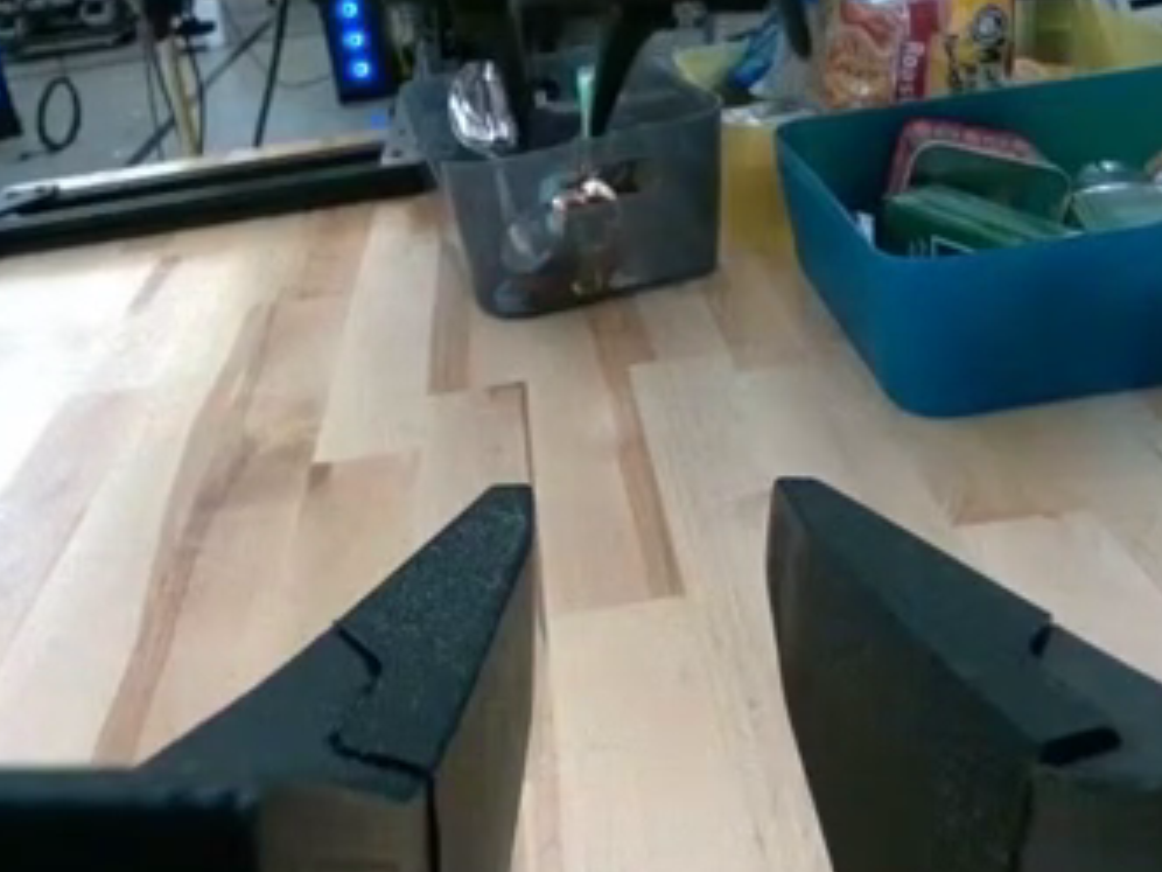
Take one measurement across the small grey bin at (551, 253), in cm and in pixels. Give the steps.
Physical span ≈ 12.7 cm
Edges: (449, 199), (718, 178)
Span in pixels = sqrt((718 - 449)^2 + (199 - 178)^2) = 270 px
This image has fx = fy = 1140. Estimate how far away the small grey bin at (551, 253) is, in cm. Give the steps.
Depth = focal length * physical span / span in pixels = 1140 * 12.7 / 270 = 53.6 cm
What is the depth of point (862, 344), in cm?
45.4
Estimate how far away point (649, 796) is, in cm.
28.2
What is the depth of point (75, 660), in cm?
36.1
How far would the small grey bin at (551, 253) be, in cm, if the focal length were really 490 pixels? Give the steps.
Depth = focal length * physical span / span in pixels = 490 * 12.7 / 270 = 23.0 cm
